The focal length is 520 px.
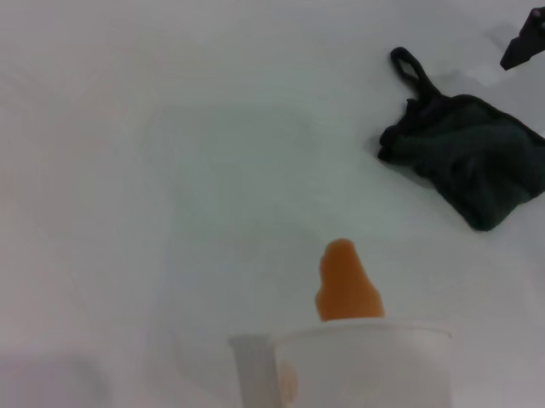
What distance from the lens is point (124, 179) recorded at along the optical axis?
10.05 inches

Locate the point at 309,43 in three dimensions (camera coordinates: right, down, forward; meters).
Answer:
(0.029, -0.112, 0.357)

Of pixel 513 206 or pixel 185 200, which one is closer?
pixel 185 200

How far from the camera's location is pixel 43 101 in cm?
26.2

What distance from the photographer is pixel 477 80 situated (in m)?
0.403

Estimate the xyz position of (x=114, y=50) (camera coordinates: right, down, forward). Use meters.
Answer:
(-0.086, -0.088, 0.295)

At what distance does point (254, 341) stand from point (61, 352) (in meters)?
0.081

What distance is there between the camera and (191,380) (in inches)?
8.59

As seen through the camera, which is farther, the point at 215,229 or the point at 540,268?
the point at 540,268

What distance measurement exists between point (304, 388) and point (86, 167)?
14.6cm

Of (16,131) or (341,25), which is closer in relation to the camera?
(16,131)

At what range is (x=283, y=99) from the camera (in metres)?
0.321

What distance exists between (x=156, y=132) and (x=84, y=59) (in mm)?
58

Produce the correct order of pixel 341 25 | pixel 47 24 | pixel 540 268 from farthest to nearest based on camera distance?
pixel 341 25
pixel 540 268
pixel 47 24

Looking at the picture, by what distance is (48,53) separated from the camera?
0.278 metres

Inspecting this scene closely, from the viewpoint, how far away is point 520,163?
0.335 meters

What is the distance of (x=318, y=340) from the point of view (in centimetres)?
18.8

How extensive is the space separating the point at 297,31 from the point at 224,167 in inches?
5.31

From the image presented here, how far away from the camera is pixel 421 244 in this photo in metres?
0.299

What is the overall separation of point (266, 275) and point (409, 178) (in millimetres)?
123

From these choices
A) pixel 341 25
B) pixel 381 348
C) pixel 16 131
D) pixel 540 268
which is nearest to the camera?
pixel 381 348

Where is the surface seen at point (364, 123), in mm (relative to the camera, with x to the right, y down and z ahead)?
(63, -54, 335)

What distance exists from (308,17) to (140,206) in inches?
7.98
